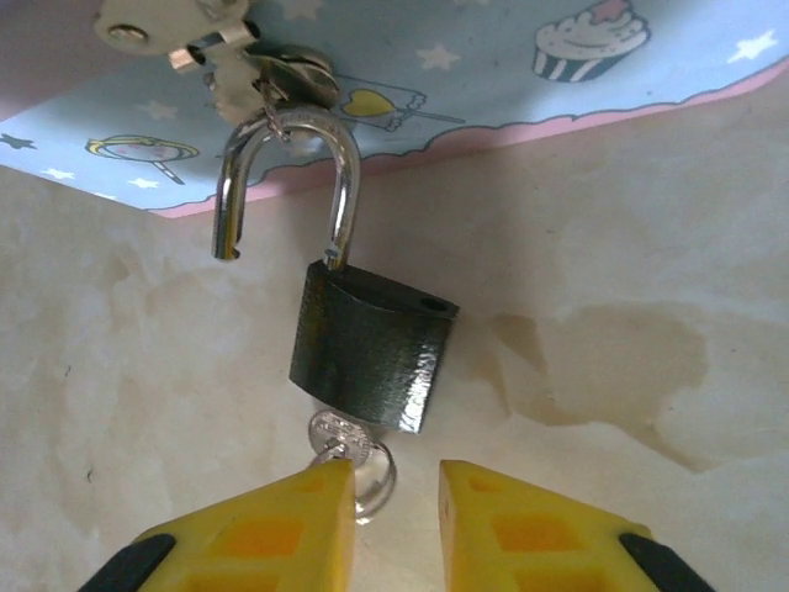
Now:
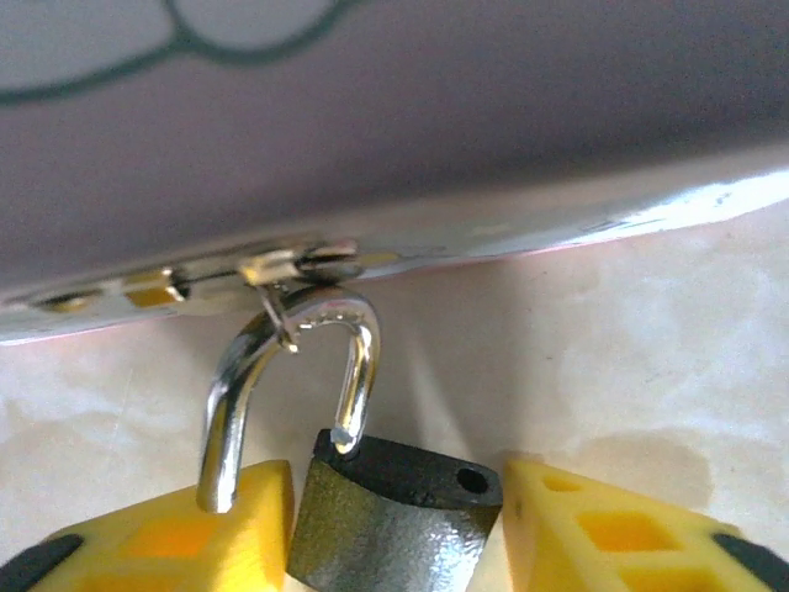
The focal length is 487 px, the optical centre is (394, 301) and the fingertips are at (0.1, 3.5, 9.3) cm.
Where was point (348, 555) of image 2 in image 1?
[330, 356]
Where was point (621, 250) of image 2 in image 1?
[631, 132]
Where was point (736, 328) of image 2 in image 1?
[749, 205]
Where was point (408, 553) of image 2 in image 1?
[374, 356]
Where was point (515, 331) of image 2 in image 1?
[522, 207]
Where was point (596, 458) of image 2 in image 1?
[586, 326]
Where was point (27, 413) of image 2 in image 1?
[173, 267]
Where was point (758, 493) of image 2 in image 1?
[760, 378]
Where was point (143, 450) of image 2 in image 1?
[235, 296]
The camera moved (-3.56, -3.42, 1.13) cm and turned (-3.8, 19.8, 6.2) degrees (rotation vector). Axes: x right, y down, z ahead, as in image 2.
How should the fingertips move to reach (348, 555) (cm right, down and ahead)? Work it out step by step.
In image 1: (330, 356)
Lens distortion: small
With the camera's turn undone = (330, 356) rotated by (3.8, -19.8, -6.2) degrees = (150, 345)
Parallax in y = 345 - 555 = -210 px
Pixels from centre = 345 - 301 = 44 px
Depth = (focal length * move down - pixels from centre * move ahead) / parallax = (487 * (-3.42) - 44 * 1.13) / (-210) = (-1665.54 - 49.72) / (-210) = -1715.26 / (-210) = 8.2 cm
Right of the camera = (x - centre x) * depth / focal length = (348 - 394) * 8.2 / 487 = -0.8 cm
Down from the camera = (y - centre y) * depth / focal length = (555 - 301) * 8.2 / 487 = 4.3 cm
Offset = (right, down, depth) - fingertips = (-0.8, 4.3, 8.2) - (0.1, 3.5, 9.3) = (-0.9, 0.8, -1.1) cm
Would the fingertips close on that exact spot? yes
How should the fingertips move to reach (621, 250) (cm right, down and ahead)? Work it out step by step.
In image 1: (631, 132)
Lens distortion: small
With the camera's turn undone = (631, 132) rotated by (3.8, -19.8, -6.2) degrees = (431, 98)
Parallax in x = 431 - 621 = -190 px
Pixels from centre = 431 - 394 = 37 px
Depth = (focal length * move right - pixels from centre * move ahead) / parallax = (487 * (-3.56) - 37 * 1.13) / (-190) = (-1733.72 - 41.81) / (-190) = -1775.53 / (-190) = 9.3 cm
Right of the camera = (x - centre x) * depth / focal length = (621 - 394) * 9.3 / 487 = 4.3 cm
Down from the camera = (y - centre y) * depth / focal length = (250 - 301) * 9.3 / 487 = -1.0 cm
Offset = (right, down, depth) - fingertips = (4.3, -1.0, 9.3) - (0.1, 3.5, 9.3) = (4.2, -4.5, 0.0) cm
Would the fingertips close on that exact spot? no
